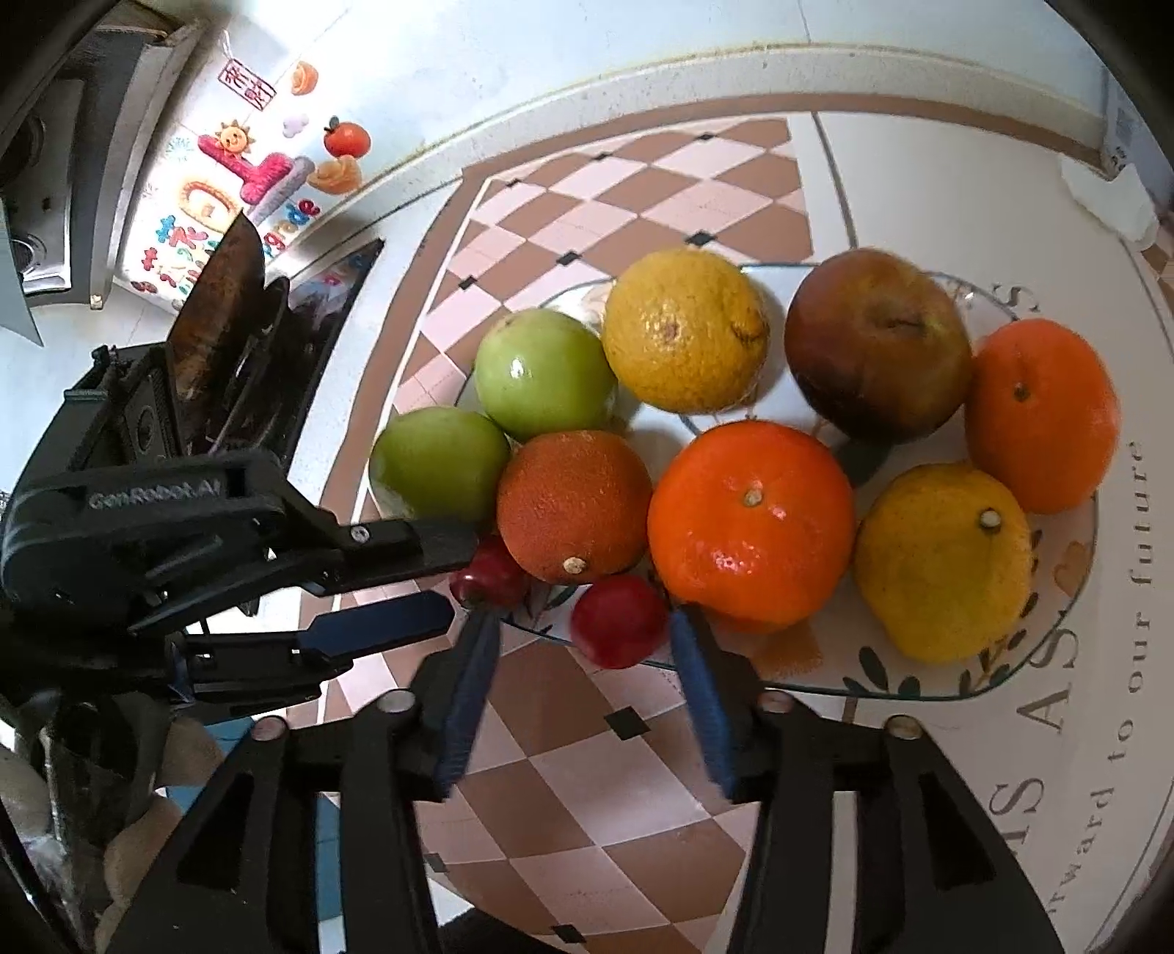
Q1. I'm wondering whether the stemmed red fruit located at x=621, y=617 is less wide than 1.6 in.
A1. Yes

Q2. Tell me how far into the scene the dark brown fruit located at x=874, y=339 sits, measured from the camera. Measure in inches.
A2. 4.0 in.

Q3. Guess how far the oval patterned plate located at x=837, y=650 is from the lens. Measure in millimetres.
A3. Roughly 122 mm.

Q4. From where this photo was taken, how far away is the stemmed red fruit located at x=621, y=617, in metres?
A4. 0.129 m.

